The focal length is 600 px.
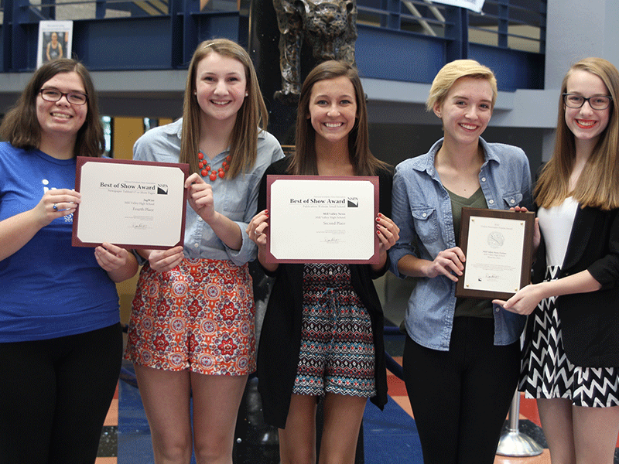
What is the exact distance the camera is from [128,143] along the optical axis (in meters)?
10.4

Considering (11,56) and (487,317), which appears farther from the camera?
(11,56)

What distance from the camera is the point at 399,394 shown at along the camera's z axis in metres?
4.30

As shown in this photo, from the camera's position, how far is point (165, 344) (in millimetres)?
1912

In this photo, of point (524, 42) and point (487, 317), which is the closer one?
point (487, 317)

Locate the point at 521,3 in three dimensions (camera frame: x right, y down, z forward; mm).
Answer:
(3075, -3323, 8775)

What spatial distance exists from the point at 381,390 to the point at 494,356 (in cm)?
38

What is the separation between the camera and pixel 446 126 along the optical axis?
2026 mm

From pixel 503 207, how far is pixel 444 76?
48 cm

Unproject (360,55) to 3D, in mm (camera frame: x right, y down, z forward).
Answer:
(545, -1902, 6479)

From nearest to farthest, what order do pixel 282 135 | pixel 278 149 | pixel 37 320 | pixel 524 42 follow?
1. pixel 37 320
2. pixel 278 149
3. pixel 282 135
4. pixel 524 42

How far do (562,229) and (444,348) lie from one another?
54 centimetres

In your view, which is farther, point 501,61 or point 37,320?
point 501,61

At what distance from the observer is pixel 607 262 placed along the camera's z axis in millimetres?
1847

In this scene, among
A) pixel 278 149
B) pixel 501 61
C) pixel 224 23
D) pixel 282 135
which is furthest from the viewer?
pixel 501 61

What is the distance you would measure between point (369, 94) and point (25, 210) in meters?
5.17

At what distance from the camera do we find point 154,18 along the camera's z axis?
22.0 feet

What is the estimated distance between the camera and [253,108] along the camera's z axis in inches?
80.4

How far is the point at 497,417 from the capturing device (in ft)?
6.41

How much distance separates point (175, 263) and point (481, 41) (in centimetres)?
1224

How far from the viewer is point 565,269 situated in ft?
6.32

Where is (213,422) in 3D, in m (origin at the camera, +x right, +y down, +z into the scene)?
(-0.32, 0.62, 1.96)

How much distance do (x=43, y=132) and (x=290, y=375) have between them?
43.2 inches
